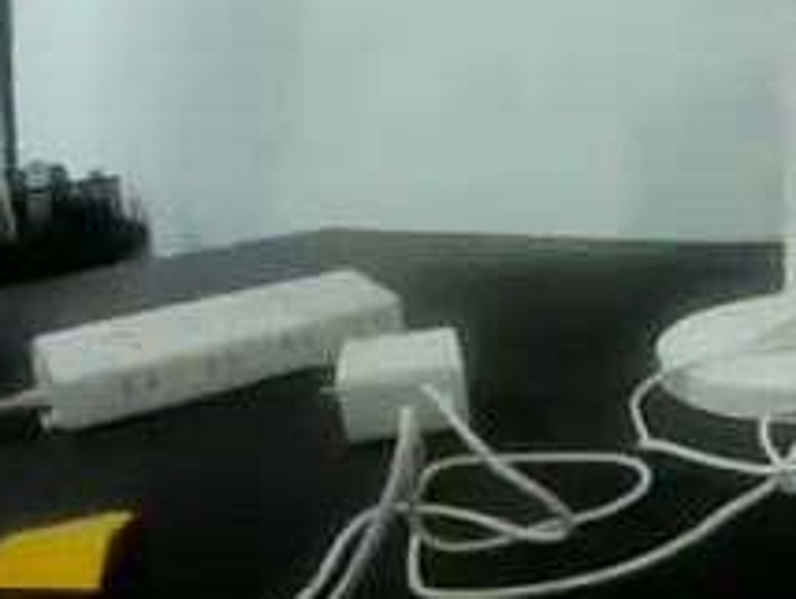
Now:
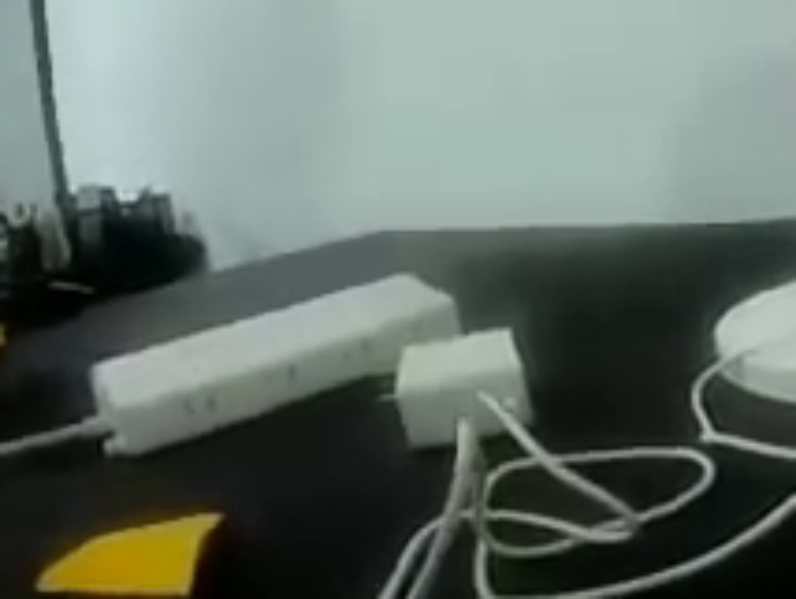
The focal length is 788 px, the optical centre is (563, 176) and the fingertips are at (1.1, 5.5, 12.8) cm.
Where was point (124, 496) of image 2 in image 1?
[57, 475]
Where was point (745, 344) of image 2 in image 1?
[688, 357]
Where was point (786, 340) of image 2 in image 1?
[730, 355]
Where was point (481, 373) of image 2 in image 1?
[425, 369]
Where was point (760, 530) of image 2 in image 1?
[695, 535]
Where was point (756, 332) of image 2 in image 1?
[700, 347]
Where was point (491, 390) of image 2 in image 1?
[436, 385]
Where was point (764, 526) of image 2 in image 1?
[699, 532]
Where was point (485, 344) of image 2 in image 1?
[429, 341]
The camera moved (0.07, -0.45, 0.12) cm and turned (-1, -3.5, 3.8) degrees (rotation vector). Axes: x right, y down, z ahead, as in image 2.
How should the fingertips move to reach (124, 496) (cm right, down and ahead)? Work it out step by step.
In image 1: (57, 475)
Lens distortion: too large to triangulate
Depth by eye ≈ 26.7 cm
Right of the camera ≈ -18.0 cm
Down from the camera ≈ 13.1 cm
From the fingertips = (right, down, depth) - fingertips = (-18.0, 13.1, 26.7) - (1.1, 5.5, 12.8) = (-19.1, 7.6, 13.9) cm
Between the fingers? no
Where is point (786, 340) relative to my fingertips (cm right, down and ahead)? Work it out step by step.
In image 1: (730, 355)
Lens distortion: too large to triangulate
Depth by eye ≈ 31.1 cm
Right of the camera ≈ 9.2 cm
Down from the camera ≈ 6.8 cm
From the fingertips = (right, down, depth) - fingertips = (9.2, 6.8, 31.1) - (1.1, 5.5, 12.8) = (8.1, 1.3, 18.3) cm
Between the fingers? no
